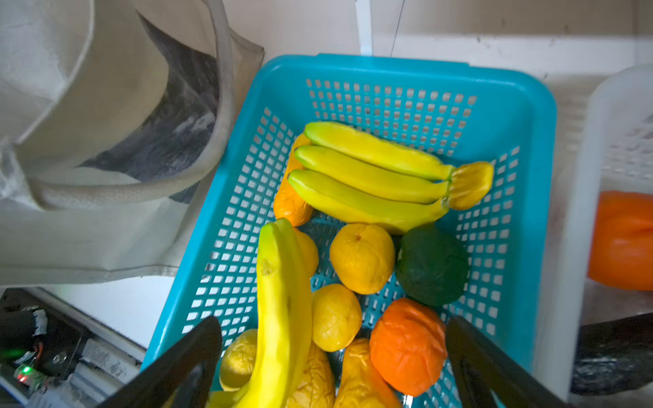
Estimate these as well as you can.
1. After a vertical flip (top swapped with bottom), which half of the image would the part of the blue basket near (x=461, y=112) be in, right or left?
right
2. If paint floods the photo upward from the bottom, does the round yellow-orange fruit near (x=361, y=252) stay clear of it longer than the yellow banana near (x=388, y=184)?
no
